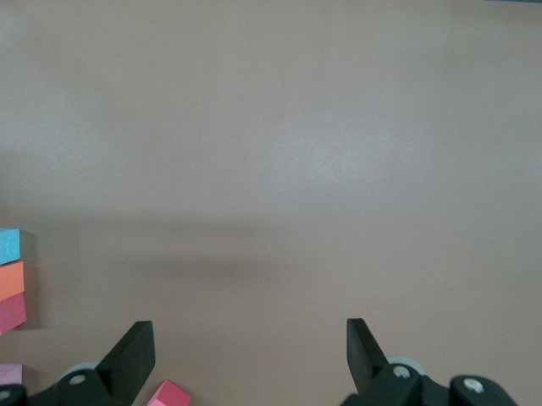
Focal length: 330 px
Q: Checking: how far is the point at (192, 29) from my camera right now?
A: 60 cm
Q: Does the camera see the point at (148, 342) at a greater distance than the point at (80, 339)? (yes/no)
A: no
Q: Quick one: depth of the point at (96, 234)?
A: 63 cm
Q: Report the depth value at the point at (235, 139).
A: 61 cm
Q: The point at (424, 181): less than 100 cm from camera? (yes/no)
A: yes
